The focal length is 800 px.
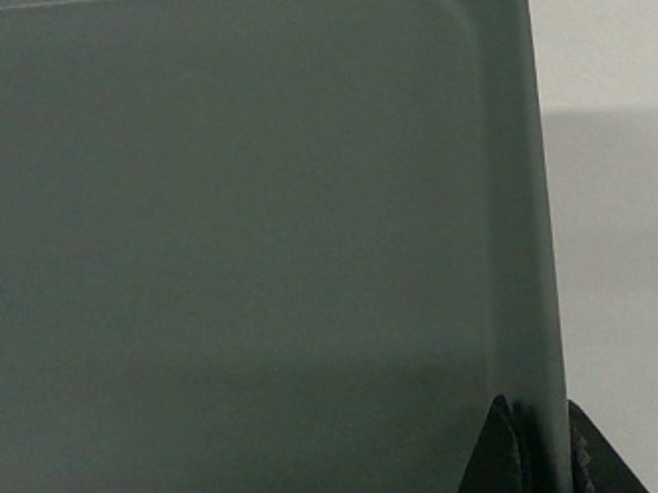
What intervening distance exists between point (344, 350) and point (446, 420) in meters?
0.019

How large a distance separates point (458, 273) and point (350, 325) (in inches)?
0.70

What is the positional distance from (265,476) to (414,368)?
25mm

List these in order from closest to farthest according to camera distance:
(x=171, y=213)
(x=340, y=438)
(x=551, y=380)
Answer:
(x=551, y=380) < (x=340, y=438) < (x=171, y=213)

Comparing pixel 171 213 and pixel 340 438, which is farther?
pixel 171 213

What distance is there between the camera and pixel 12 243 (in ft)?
0.451

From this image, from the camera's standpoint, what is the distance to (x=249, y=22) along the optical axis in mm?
150

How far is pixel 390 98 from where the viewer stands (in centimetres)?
13.6

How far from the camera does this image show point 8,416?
0.399 ft

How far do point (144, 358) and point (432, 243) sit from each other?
0.046 meters

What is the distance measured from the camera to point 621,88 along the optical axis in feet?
0.812

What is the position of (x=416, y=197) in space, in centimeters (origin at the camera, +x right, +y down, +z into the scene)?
(1.4, -0.8, 12.6)

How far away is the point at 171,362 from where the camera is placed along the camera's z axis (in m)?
0.121

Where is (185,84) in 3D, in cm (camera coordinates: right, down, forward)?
(-2.5, -2.9, 14.7)

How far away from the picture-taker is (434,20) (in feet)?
0.461

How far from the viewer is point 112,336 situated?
0.125 meters

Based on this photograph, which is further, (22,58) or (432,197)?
(22,58)

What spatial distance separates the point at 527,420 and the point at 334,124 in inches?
2.58

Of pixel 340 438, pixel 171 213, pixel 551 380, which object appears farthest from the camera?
pixel 171 213

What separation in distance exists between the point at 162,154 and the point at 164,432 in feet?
0.161

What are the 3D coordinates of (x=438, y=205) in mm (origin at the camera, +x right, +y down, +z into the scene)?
(17, -6, 125)

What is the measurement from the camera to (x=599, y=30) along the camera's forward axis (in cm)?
26.3

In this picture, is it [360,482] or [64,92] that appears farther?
[64,92]
